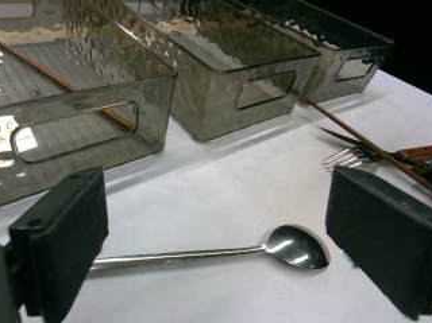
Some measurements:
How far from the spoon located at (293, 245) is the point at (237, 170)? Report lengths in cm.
8.3 centimeters
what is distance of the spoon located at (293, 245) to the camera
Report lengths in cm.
21.9 centimeters
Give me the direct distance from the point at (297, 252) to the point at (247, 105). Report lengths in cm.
15.4 centimeters
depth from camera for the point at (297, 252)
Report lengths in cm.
21.6 centimeters
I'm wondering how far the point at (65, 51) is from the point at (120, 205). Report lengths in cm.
26.2 centimeters
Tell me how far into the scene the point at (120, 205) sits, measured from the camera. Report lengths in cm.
21.2 centimeters
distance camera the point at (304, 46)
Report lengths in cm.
33.3 centimeters
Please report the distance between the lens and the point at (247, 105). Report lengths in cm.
30.5 centimeters
